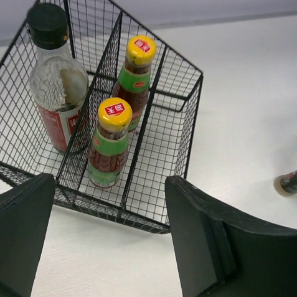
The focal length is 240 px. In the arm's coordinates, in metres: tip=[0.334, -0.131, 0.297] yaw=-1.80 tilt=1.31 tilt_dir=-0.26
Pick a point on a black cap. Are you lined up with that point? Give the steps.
Black cap: pixel (48, 27)
Where the gripper would land if it went straight down: (99, 231)
Error right in the image ~ -0.049 m
Error up in the image ~ 0.118 m
Image right, in the arm's axes = (cos(yaw), sin(yaw)) = (cos(-1.80), sin(-1.80)) = (-0.227, -0.974)
Image up, in the arm's axes = (-sin(yaw), cos(yaw)) = (0.974, -0.227)
Move = error right * image right + error up * image up = -0.049 * (-0.227, -0.974) + 0.118 * (0.974, -0.227) = (0.126, 0.021) m
Target = tip + move = (0.334, -0.131) + (0.126, 0.021) = (0.460, -0.110) m
Length of the move = sqrt(0.126**2 + 0.021**2) = 0.128 m
Lined up (within 0.02 m)? 0.128 >= 0.02, so no
